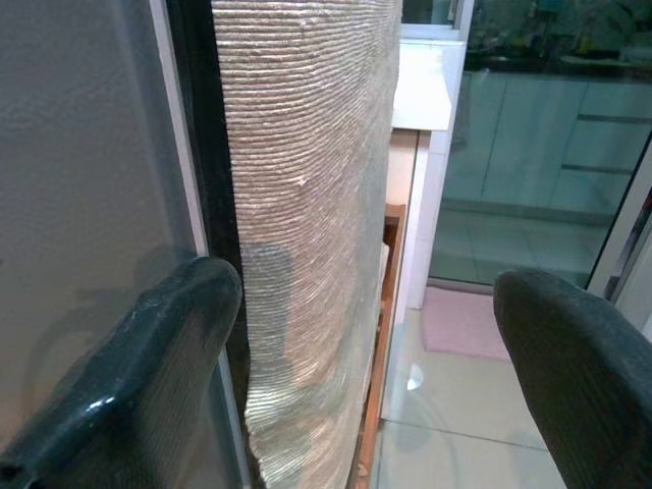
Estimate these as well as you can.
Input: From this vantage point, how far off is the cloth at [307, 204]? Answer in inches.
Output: 5.3 in
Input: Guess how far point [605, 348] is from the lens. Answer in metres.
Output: 0.064 m
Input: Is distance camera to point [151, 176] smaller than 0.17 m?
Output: yes
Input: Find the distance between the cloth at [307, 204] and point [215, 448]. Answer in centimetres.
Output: 12.0 cm
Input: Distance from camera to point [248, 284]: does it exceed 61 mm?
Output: yes
